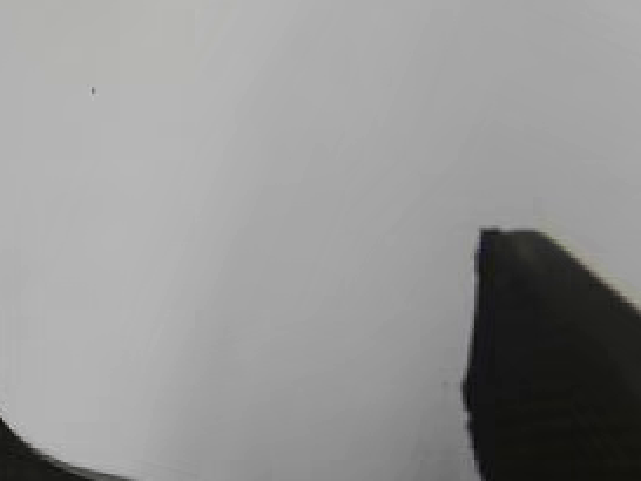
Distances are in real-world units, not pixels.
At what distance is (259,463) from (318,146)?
9.9 cm

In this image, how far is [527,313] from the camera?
0.11 m

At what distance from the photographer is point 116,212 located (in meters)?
0.35

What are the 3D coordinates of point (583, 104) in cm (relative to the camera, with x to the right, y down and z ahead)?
(8.4, -4.4, 37.9)

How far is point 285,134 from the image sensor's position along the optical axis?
0.37m

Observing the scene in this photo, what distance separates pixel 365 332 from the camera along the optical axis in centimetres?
34.7

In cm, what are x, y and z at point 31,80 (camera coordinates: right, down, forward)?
(-9.5, -5.2, 37.0)

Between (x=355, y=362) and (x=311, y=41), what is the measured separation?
108 millimetres

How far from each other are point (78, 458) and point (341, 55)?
152mm

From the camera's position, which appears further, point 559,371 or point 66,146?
point 66,146

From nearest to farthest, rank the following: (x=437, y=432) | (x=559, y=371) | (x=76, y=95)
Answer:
1. (x=559, y=371)
2. (x=437, y=432)
3. (x=76, y=95)

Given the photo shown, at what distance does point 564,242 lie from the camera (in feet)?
1.19

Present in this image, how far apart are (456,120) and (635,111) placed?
0.06m

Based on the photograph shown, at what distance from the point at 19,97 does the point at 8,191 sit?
3.3 centimetres

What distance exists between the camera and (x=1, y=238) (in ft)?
1.15

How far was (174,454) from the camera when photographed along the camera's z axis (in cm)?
33.1

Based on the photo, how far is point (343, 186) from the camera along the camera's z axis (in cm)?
36.3

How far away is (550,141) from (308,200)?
0.260 ft

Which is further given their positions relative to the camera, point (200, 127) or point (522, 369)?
point (200, 127)

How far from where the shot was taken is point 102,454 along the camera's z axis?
330mm

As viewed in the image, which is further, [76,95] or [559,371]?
[76,95]

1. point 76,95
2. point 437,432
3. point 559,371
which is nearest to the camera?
point 559,371

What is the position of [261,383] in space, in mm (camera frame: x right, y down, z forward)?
(-17, 41, 340)
